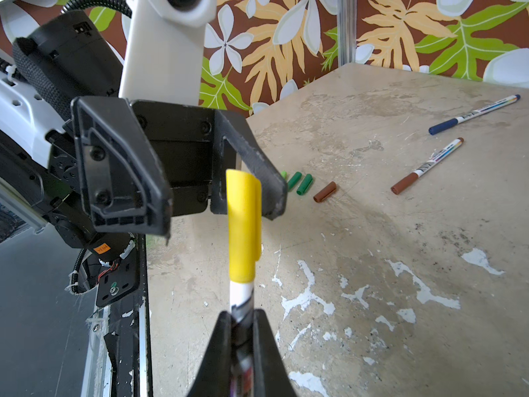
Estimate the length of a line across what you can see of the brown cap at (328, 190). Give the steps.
Physical span ≈ 4.4 cm
Edge pixels: (315, 201), (336, 184)
Apparent span = √((336 − 315)² + (201 − 184)²) = 27 px
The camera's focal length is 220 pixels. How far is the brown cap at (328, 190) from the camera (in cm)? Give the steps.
Distance from the camera = focal length × physical span ÷ apparent span = 220 × 4.4 ÷ 27 = 35.9 cm
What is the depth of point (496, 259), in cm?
23.1
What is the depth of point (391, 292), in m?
0.242
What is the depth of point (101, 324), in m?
0.336
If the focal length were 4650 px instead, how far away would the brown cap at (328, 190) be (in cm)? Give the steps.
Distance from the camera = focal length × physical span ÷ apparent span = 4650 × 4.4 ÷ 27 = 757.8 cm
